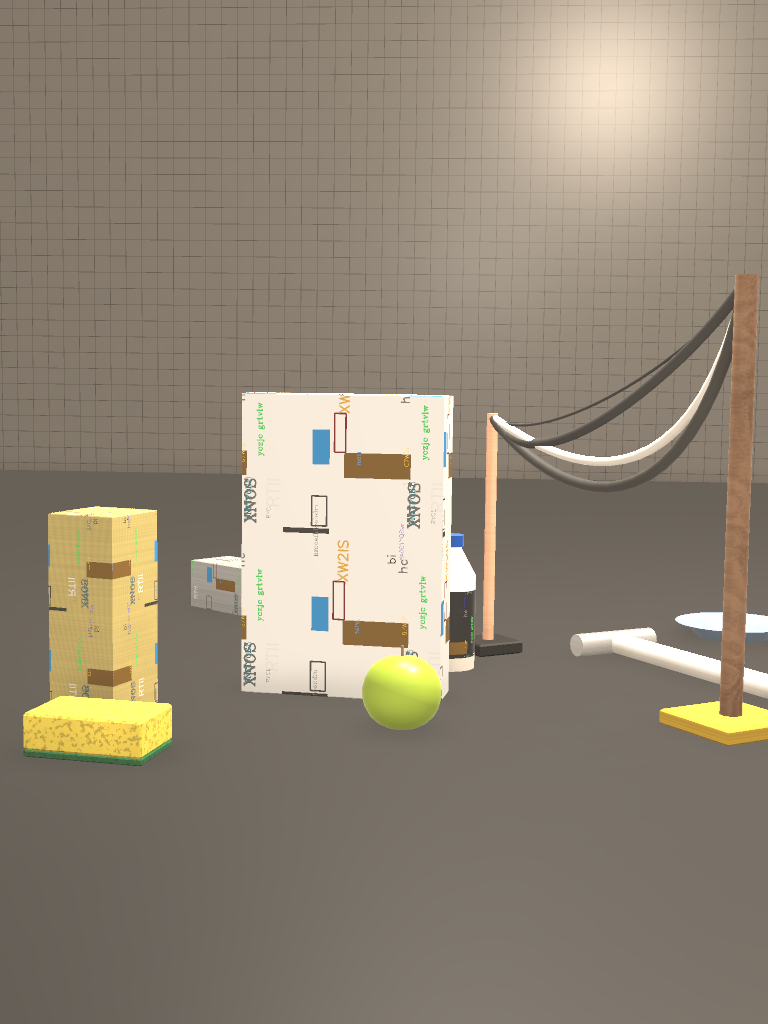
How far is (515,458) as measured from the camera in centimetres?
451.6

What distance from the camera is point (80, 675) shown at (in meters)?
1.308

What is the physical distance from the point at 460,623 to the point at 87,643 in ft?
1.543

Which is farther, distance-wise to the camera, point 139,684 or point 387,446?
point 387,446

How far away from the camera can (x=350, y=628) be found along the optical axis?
4.810 ft

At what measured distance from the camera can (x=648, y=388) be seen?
1.444m

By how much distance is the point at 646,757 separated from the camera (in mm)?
1260

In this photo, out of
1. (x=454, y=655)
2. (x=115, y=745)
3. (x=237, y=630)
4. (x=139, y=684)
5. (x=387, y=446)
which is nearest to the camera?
(x=115, y=745)

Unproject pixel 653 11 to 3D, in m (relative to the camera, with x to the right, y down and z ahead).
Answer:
(0.826, -1.535, 4.351)

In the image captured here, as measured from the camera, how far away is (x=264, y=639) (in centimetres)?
148.6

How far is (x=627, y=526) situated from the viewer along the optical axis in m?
3.157

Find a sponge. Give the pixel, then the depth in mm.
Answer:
(98, 730), 1218 mm

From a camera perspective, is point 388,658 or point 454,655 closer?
point 388,658

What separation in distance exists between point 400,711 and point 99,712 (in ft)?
0.900

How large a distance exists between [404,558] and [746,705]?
0.369 m

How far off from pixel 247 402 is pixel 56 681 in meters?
0.349

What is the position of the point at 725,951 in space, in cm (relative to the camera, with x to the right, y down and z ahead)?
(20.2, 26.0, 83.9)

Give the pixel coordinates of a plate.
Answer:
[715,623]

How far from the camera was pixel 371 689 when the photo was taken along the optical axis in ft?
4.351
